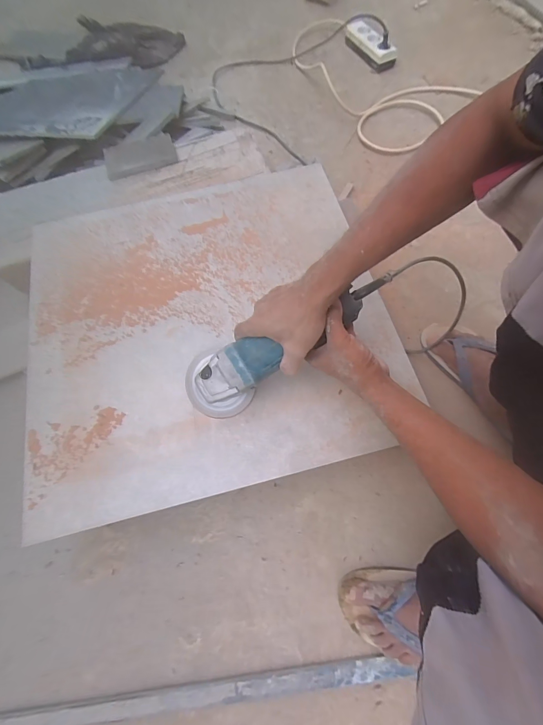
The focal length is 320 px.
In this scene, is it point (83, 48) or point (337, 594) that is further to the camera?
point (83, 48)

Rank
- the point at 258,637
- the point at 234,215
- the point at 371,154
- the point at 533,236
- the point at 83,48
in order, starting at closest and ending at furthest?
the point at 533,236
the point at 258,637
the point at 234,215
the point at 371,154
the point at 83,48

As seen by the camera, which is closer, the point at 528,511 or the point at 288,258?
the point at 528,511

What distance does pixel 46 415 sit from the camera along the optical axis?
19.57 inches

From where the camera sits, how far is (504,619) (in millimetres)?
210

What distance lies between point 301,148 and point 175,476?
2.773 ft

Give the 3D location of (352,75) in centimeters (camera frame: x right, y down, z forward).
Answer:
(22.7, -80.5, 91.1)

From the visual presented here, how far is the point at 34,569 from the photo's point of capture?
0.525 m

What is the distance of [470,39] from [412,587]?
4.588ft

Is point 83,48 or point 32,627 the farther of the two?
point 83,48

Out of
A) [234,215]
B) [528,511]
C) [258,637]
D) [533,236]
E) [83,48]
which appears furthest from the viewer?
[83,48]

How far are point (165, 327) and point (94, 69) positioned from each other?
3.214 feet

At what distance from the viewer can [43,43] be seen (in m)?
1.018

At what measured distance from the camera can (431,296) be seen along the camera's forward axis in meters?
0.668

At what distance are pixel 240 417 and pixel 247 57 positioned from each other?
1145mm

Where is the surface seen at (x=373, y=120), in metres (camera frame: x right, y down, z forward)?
(0.272, -0.644, 0.863)

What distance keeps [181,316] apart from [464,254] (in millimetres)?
609

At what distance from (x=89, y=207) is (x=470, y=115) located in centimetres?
66.3

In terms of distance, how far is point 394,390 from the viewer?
37.0cm

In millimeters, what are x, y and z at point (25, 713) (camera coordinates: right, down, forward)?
(-344, 490, 452)

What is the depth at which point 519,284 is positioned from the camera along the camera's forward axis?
31.2 cm

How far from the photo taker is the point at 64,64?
100.2cm

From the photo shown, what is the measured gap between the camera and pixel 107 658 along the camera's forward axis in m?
0.477
